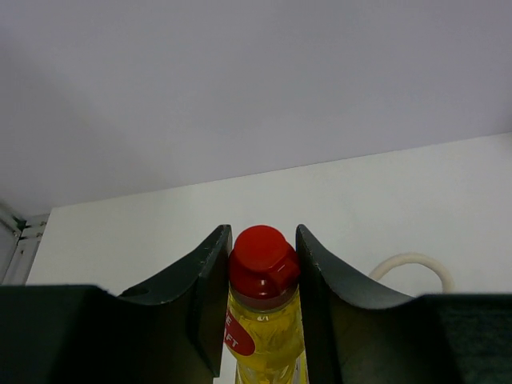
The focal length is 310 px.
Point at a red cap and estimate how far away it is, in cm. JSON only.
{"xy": [264, 262], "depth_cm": 11.6}
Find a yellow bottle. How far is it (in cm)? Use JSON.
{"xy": [264, 336], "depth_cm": 13.0}
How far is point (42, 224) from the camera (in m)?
0.674
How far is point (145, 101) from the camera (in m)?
0.535
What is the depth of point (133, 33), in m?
0.453
